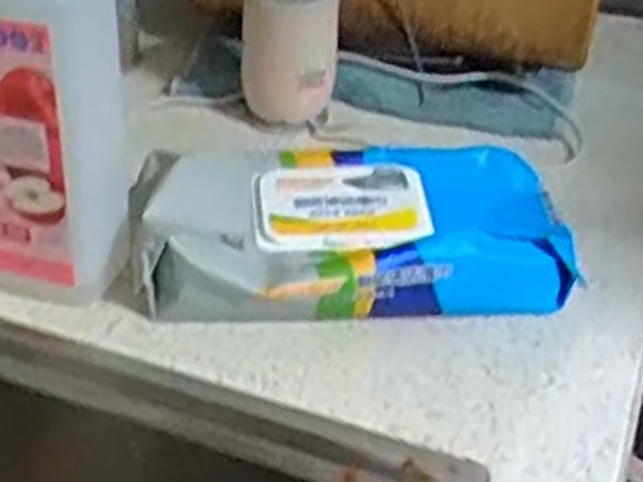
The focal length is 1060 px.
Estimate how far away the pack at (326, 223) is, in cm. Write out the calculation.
Opposite edges: (132, 244), (571, 232)
True size: about 27.9 cm
Size in pixels = sqrt((571 - 132)^2 + (244 - 232)^2) = 439 px
Depth = focal length * true size / size in pixels = 1060 * 27.9 / 439 = 67.4 cm
